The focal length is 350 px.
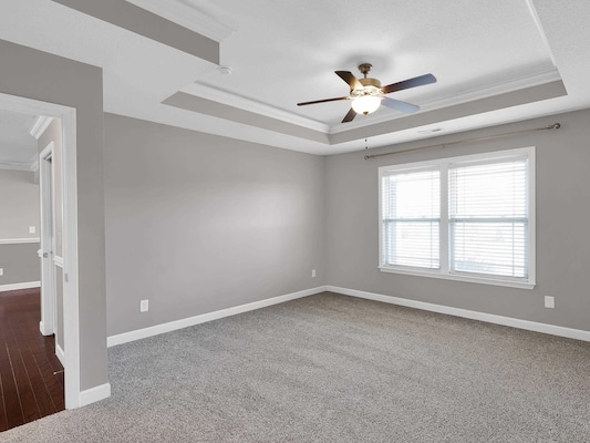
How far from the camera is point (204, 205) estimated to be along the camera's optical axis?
4.44 meters

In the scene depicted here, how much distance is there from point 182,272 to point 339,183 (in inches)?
117

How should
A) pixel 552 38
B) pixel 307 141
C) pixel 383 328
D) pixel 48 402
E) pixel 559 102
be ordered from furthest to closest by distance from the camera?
pixel 307 141 > pixel 383 328 > pixel 559 102 > pixel 48 402 > pixel 552 38

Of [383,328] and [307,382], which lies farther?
[383,328]

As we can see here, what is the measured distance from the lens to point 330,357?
10.8ft

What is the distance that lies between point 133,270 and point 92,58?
2187 millimetres

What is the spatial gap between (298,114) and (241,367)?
10.1ft

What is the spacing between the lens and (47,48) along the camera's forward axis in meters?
2.27

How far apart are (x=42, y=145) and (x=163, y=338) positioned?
2.50m

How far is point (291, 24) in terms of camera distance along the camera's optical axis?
244 centimetres

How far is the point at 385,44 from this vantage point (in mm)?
2724

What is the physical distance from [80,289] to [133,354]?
1213 mm

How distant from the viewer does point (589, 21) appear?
1.97m

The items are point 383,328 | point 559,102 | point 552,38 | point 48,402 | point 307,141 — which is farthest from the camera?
point 307,141

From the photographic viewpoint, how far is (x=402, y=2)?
2188 millimetres

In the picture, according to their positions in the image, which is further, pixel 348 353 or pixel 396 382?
pixel 348 353

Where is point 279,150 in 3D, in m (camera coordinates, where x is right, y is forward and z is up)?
(-0.23, 5.36, 1.09)

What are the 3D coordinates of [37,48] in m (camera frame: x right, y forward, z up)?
(-1.65, 2.27, 1.11)

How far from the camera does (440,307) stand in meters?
4.72

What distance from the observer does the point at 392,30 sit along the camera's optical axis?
251 centimetres

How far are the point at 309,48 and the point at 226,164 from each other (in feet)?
7.32

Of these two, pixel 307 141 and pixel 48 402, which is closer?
pixel 48 402

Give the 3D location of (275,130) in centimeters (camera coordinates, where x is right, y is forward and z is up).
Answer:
(-25, 443, 116)
